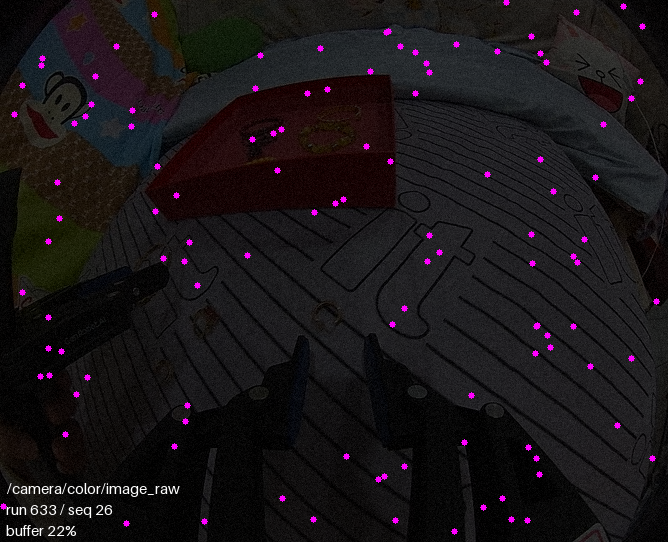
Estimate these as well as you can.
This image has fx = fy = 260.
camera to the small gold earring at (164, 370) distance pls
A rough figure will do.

15 centimeters

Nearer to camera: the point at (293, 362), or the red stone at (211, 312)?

the point at (293, 362)

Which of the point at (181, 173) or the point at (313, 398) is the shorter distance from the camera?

the point at (313, 398)

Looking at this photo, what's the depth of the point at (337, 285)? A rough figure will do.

16 centimeters

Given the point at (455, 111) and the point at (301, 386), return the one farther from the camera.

the point at (455, 111)

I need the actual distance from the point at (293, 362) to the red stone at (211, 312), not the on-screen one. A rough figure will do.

10 centimeters

